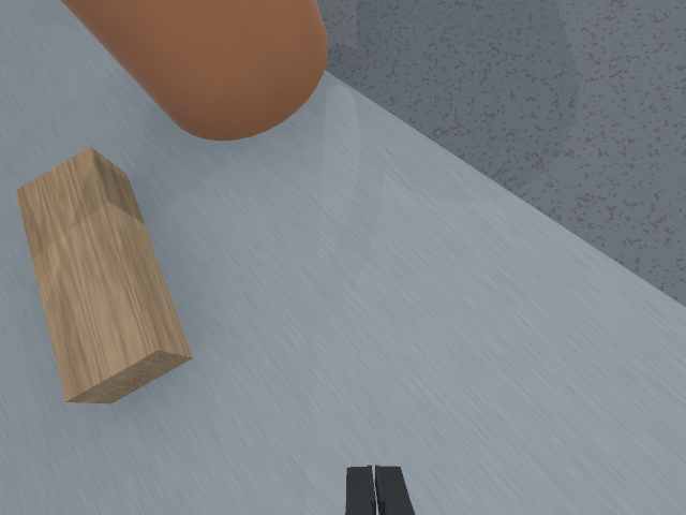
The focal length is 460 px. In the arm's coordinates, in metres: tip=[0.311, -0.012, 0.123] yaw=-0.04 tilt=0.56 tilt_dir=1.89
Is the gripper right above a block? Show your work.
Block: pixel (99, 281)
Where the gripper would land: (386, 463)
Error right in the picture ~ -0.105 m
Error up in the picture ~ 0.067 m
Picture right, in the arm's axes = (cos(yaw), sin(yaw)) = (cos(-0.04), sin(-0.04)) = (0.999, -0.040)
Picture up, in the arm's axes = (-sin(yaw), cos(yaw)) = (0.040, 0.999)
Move = error right * picture right + error up * picture up = -0.105 * (0.999, -0.040) + 0.067 * (0.040, 0.999) = (-0.102, 0.071) m
Goal = tip + move = (0.311, -0.012) + (-0.102, 0.071) = (0.209, 0.059) m
Distance to move = sqrt((-0.102)**2 + 0.071**2) = 0.124 m
Lined up (within 0.02 m)? 0.124 >= 0.02, so no
